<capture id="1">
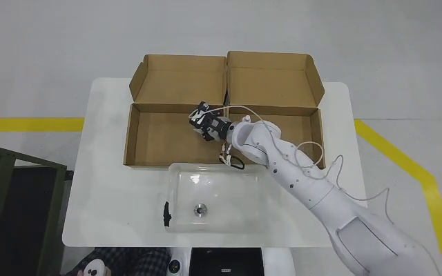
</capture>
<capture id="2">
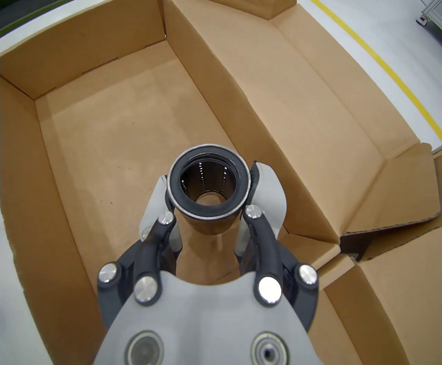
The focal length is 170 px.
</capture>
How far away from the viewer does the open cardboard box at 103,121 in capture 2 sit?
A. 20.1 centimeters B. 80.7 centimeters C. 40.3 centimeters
A. 20.1 centimeters
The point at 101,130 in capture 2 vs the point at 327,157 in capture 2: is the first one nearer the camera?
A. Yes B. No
B. No
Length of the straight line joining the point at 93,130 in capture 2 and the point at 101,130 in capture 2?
1.0 centimeters.
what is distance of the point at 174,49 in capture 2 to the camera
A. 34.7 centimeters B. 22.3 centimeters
B. 22.3 centimeters
